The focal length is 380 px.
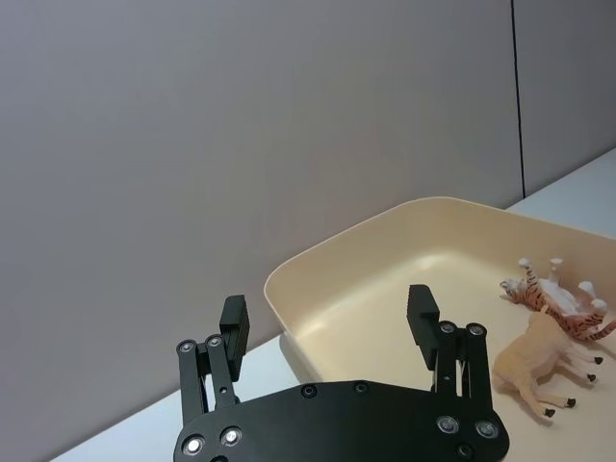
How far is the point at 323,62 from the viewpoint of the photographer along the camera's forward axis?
1.186 ft

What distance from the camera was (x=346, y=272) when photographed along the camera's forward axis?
16.83 inches

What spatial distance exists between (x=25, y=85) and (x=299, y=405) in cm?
29.1

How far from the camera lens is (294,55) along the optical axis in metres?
0.35

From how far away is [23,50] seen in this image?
25.8 cm

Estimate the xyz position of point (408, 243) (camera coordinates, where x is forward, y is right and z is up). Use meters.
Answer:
(0.458, 0.123, -0.014)

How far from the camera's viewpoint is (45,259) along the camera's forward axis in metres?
0.30

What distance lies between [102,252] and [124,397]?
15.4cm

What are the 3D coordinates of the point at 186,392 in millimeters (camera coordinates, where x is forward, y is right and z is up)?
(141, -45, -60)

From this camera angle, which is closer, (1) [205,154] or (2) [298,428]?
(2) [298,428]

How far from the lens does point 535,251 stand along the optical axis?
1.170ft

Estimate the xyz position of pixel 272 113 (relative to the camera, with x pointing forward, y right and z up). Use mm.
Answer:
(354, -32, 112)

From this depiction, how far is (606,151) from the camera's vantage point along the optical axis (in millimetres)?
629

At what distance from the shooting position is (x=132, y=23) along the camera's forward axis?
28.2 cm

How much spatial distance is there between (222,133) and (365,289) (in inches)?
8.81

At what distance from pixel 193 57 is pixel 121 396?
0.32 m

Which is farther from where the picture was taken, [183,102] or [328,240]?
[328,240]

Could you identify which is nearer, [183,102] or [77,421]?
[183,102]

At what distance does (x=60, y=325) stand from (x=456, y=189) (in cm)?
46.6

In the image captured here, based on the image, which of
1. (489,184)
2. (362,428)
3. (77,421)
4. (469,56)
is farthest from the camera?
(489,184)

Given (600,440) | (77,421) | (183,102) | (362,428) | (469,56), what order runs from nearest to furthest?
(362,428), (600,440), (183,102), (77,421), (469,56)

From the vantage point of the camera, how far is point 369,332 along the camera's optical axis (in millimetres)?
366

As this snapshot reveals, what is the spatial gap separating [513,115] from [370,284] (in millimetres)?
311
